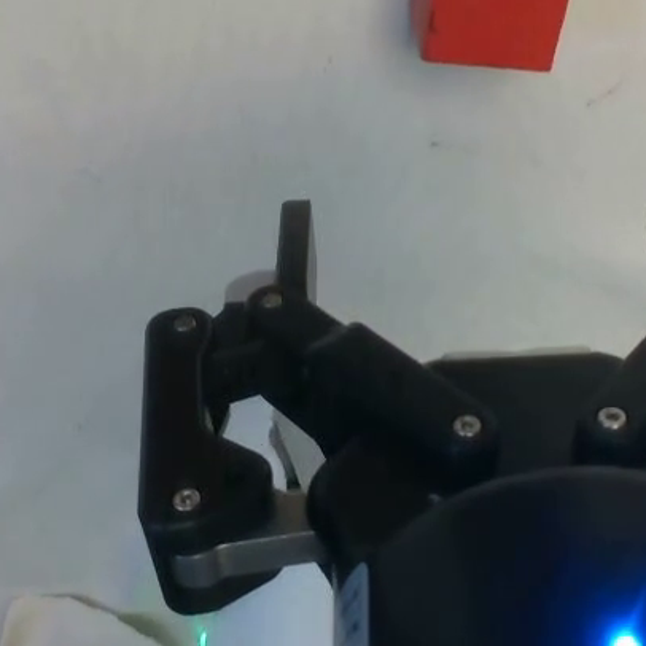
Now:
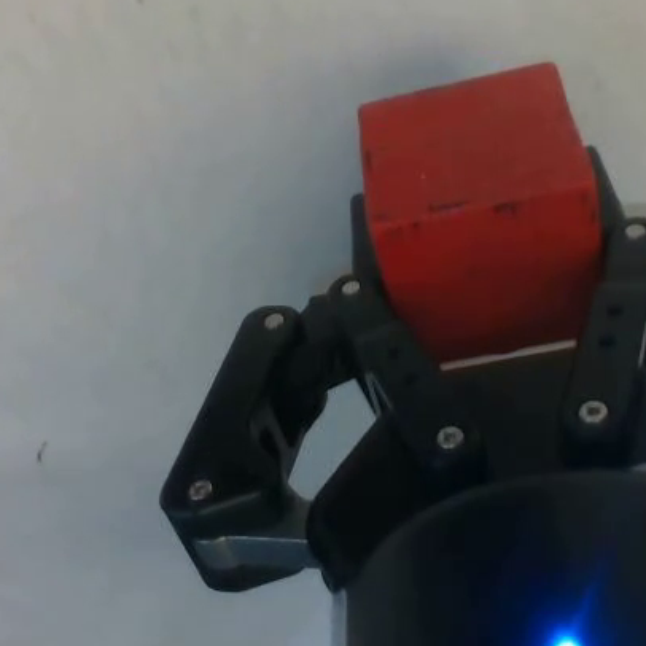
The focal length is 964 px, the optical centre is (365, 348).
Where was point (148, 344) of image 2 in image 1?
[91, 152]
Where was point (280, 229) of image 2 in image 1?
[239, 58]
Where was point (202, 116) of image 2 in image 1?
out of view
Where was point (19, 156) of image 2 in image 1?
out of view
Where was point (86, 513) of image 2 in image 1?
out of view
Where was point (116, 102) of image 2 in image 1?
out of view
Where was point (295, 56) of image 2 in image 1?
out of view
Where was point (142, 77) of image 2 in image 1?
out of view
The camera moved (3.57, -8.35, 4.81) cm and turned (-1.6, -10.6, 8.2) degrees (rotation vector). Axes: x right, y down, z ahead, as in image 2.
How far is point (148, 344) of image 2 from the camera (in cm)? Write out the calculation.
In image 1: (91, 152)
Lens distortion: small
With the camera's turn undone = (91, 152) rotated by (1.6, 10.6, -8.2) degrees = (249, 159)
Parallax in y = 159 - 344 = -185 px
Pixels from centre = 159 - 348 = -189 px
Depth = (focal length · move down - pixels from centre · move ahead) / parallax = (964 · (-8.35) - (-189) · 4.81) / (-185) = (-8049.4 - (-909.09)) / (-185) = -7140.31 / (-185) = 38.6 cm
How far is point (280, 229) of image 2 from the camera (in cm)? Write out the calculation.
In image 1: (239, 58)
Lens distortion: small
With the camera's turn undone = (239, 58) rotated by (1.6, 10.6, -8.2) degrees = (375, 40)
Parallax in y = 40 - 229 = -189 px
Pixels from centre = 40 - 348 = -308 px
Depth = (focal length · move down - pixels from centre · move ahead) / parallax = (964 · (-8.35) - (-308) · 4.81) / (-189) = (-8049.4 - (-1481.48)) / (-189) = -6567.92 / (-189) = 34.8 cm
